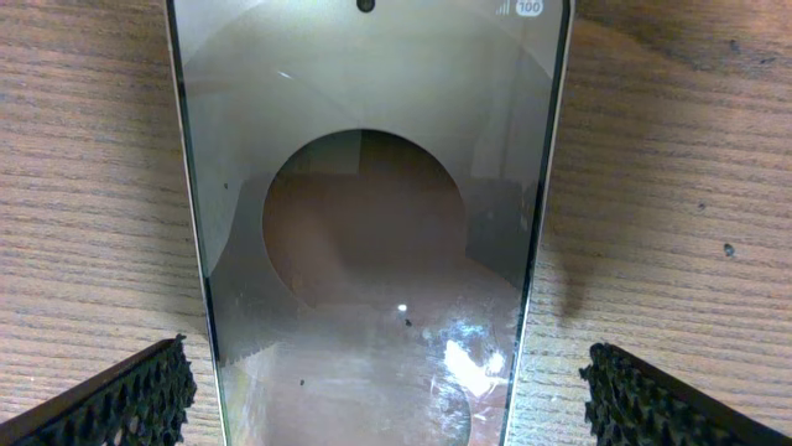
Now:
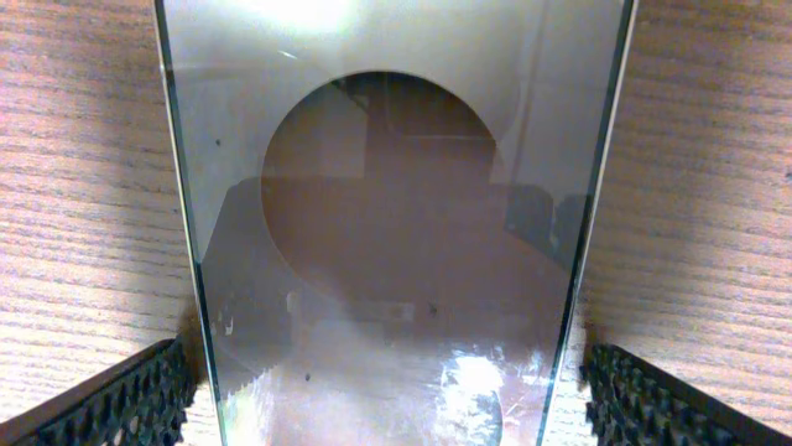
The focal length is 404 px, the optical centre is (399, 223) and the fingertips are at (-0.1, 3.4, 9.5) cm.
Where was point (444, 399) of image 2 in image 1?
[420, 399]
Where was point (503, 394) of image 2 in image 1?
[470, 394]
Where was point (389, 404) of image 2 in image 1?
[373, 404]
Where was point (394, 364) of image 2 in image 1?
[377, 370]
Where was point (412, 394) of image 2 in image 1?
[393, 395]
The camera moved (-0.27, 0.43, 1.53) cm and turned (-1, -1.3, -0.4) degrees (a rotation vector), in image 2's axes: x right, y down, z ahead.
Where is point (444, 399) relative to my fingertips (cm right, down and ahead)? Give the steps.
In image 1: (420, 399)
Lens distortion: small
With the camera's turn undone = (420, 399) rotated by (1, 1.3, 0.4) degrees = (428, 391)
Parallax in x = 428 − 444 = -16 px
Pixels from centre = 428 − 399 = 29 px
Depth = (focal length × move right − pixels from centre × move ahead) ÷ parallax = (404 × (-0.27) − 29 × 1.53) ÷ (-16) = (-109.08 − 44.37) ÷ (-16) = -153.45 ÷ (-16) = 9.6 cm
Right of the camera = (x − centre x) × depth ÷ focal length = (444 − 399) × 9.6 ÷ 404 = 1.1 cm
Down from the camera = (y − centre y) × depth ÷ focal length = (399 − 223) × 9.6 ÷ 404 = 4.2 cm
From the fingertips = (right, down, depth) − fingertips = (1.1, 4.2, 9.6) − (-0.1, 3.4, 9.5) = (1.2, 0.8, 0.1) cm
Would closing now pinch that exact spot? yes
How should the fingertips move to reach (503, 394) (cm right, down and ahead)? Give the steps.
In image 1: (470, 394)
Lens distortion: small
With the camera's turn undone = (470, 394) rotated by (1, 1.3, 0.4) degrees = (478, 387)
Parallax in x = 478 − 503 = -25 px
Pixels from centre = 478 − 399 = 79 px
Depth = (focal length × move right − pixels from centre × move ahead) ÷ parallax = (404 × (-0.27) − 79 × 1.53) ÷ (-25) = (-109.08 − 120.87) ÷ (-25) = -229.95 ÷ (-25) = 9.2 cm
Right of the camera = (x − centre x) × depth ÷ focal length = (503 − 399) × 9.2 ÷ 404 = 2.4 cm
Down from the camera = (y − centre y) × depth ÷ focal length = (394 − 223) × 9.2 ÷ 404 = 3.9 cm
From the fingertips = (right, down, depth) − fingertips = (2.4, 3.9, 9.2) − (-0.1, 3.4, 9.5) = (2.5, 0.5, -0.3) cm
Would closing now pinch that exact spot? maybe
